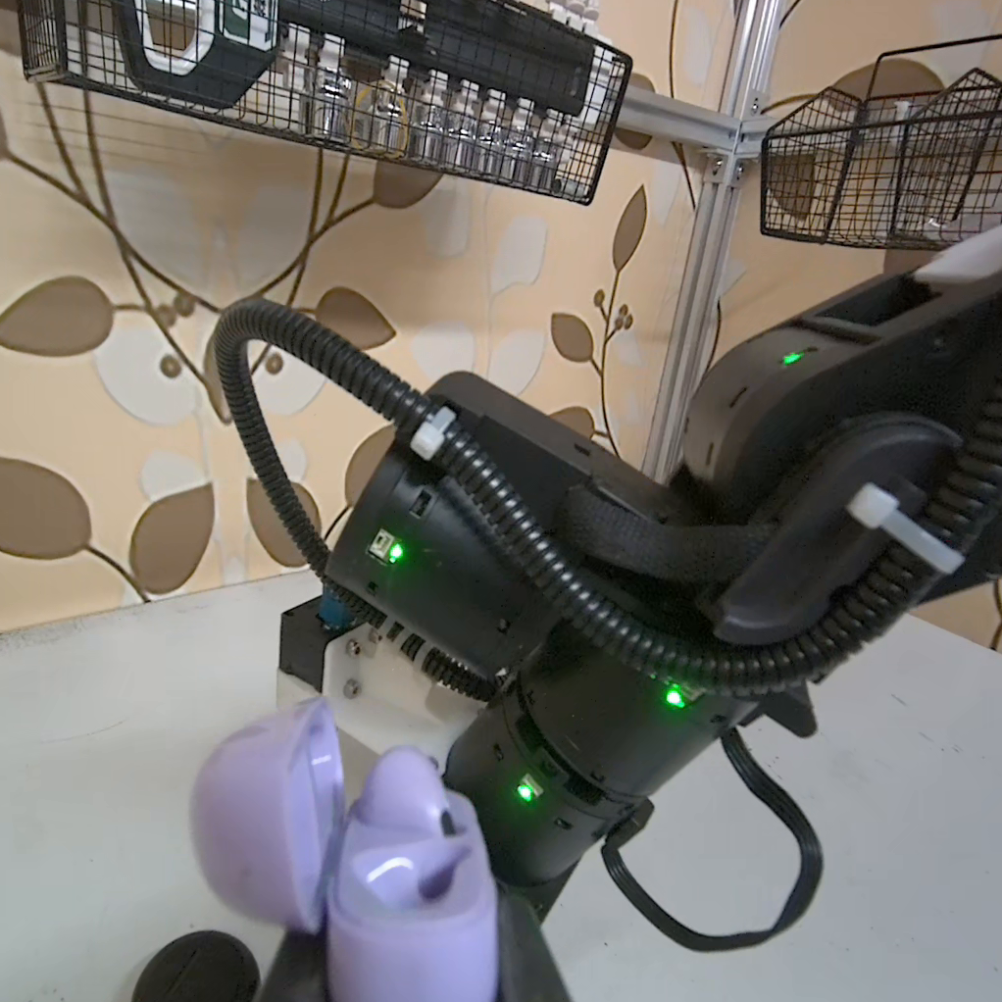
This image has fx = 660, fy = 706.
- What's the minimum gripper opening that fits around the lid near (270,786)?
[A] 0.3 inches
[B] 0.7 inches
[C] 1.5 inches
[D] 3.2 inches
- [B] 0.7 inches
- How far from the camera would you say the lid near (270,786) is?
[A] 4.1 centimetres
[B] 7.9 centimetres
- [B] 7.9 centimetres
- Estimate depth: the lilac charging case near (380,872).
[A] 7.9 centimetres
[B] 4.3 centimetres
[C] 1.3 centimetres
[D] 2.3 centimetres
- [A] 7.9 centimetres
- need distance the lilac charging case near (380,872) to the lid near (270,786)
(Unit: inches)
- 0.6 inches.
